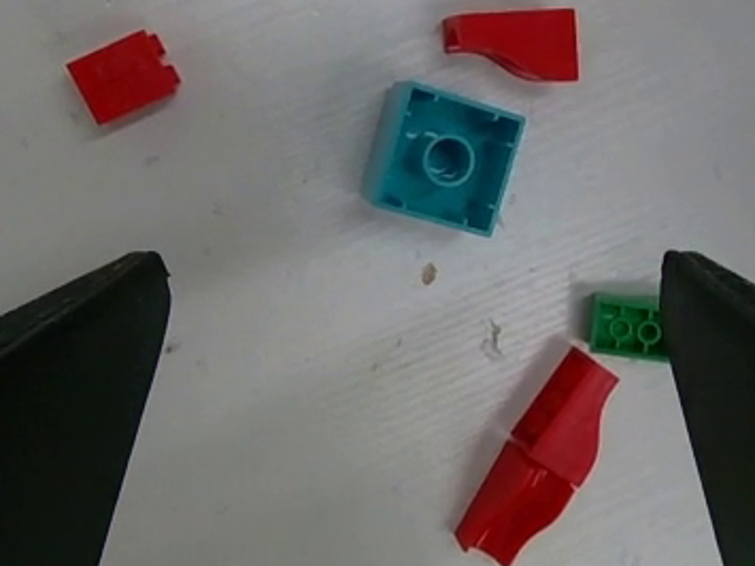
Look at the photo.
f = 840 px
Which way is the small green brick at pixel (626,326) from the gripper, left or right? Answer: My answer: right.
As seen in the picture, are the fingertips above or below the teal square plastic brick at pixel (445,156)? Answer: The fingertips appear below the teal square plastic brick at pixel (445,156) in the picture.
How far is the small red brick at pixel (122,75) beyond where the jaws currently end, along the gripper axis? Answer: About 2.3 inches.
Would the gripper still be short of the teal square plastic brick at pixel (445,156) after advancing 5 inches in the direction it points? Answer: no
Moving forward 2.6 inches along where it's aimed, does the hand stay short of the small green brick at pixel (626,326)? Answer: no
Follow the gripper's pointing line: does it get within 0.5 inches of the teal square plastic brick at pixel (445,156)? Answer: no
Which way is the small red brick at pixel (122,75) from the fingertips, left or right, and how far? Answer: 2.6 inches to the left, more or less.
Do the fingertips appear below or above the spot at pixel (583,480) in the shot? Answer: The fingertips appear above the spot at pixel (583,480) in the shot.
